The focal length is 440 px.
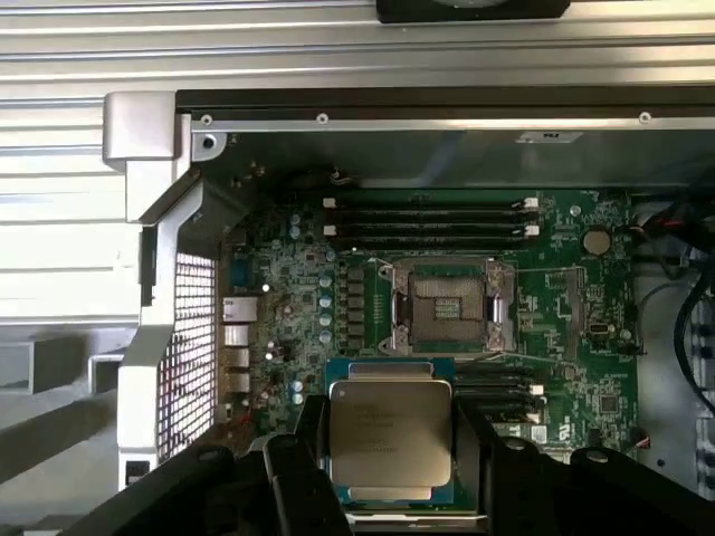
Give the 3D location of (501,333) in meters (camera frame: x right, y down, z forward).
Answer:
(0.108, 0.045, 0.328)

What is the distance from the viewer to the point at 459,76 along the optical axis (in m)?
0.365

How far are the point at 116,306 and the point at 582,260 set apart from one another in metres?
0.370

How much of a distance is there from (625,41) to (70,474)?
573 mm

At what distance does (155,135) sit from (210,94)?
1.17 inches

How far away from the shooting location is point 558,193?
0.338 m

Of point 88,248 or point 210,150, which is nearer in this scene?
point 210,150

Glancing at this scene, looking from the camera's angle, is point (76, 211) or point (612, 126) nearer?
point (612, 126)

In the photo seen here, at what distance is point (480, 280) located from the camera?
0.330 m

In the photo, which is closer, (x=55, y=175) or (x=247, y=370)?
(x=247, y=370)

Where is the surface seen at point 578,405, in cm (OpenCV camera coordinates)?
(16.7, 10.0, 32.9)

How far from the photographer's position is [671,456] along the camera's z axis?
340 mm

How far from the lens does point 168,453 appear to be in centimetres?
19.8

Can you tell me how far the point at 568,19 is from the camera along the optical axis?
36.7 centimetres

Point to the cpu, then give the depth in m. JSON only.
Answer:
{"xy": [391, 434], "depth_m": 0.138}

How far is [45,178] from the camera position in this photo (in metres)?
0.361

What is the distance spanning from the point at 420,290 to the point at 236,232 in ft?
0.463

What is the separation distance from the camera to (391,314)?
33.1cm
